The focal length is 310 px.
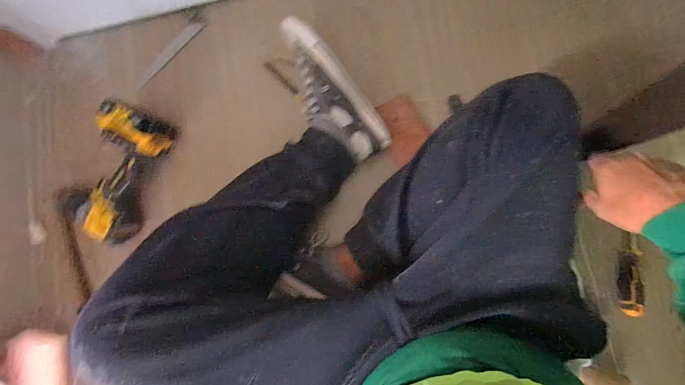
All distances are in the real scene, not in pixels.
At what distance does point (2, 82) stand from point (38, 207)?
300 mm

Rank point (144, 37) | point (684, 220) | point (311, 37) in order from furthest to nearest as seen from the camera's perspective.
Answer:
point (144, 37) > point (311, 37) > point (684, 220)

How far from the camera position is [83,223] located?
0.60m

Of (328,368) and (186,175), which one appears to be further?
(186,175)

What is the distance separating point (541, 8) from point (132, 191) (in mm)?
860

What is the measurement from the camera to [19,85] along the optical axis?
2.340 ft

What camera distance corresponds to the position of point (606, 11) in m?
0.55

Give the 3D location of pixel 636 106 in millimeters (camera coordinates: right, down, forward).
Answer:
(514, -151, 529)

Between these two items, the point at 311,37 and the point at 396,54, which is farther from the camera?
the point at 396,54

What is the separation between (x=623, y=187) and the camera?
13.32 inches

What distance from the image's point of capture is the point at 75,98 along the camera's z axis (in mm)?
684

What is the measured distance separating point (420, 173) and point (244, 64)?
0.43 m

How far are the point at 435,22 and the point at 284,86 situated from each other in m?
0.34

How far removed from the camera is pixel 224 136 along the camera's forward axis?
0.62m

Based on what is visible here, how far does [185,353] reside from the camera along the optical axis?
366mm

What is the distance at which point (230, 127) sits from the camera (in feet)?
2.05

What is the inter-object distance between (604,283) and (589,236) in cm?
8.4

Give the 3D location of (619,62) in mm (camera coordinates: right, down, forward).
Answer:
(503, -237, 551)

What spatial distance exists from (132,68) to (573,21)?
2.973ft

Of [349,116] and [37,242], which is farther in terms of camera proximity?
[37,242]

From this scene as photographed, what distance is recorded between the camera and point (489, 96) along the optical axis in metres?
0.44

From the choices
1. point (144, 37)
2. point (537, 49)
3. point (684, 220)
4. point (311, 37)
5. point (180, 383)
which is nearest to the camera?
point (684, 220)

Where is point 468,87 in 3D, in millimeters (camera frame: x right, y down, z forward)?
(245, -204, 591)
